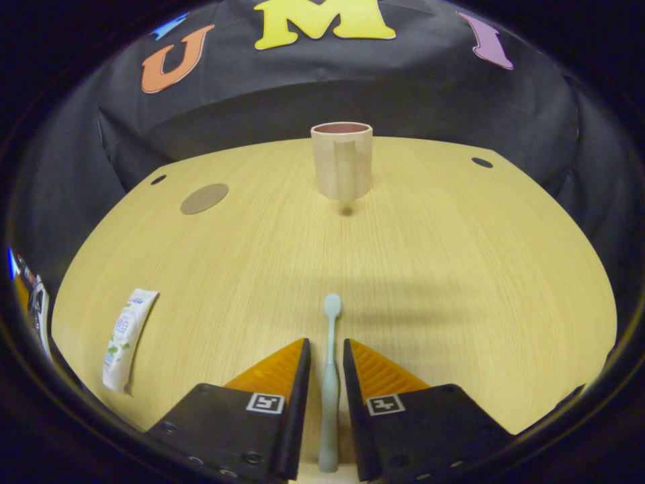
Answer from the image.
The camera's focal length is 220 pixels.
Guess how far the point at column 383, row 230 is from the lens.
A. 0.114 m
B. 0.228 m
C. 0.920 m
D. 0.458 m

B. 0.228 m

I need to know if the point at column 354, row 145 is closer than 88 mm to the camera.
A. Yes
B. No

B. No

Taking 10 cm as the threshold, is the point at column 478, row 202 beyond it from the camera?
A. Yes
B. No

A. Yes

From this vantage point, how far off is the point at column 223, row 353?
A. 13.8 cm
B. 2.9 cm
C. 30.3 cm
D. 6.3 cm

A. 13.8 cm

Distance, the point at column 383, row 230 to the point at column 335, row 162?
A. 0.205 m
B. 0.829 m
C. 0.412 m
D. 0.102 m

D. 0.102 m

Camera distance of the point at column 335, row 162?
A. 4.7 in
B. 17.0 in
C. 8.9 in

C. 8.9 in

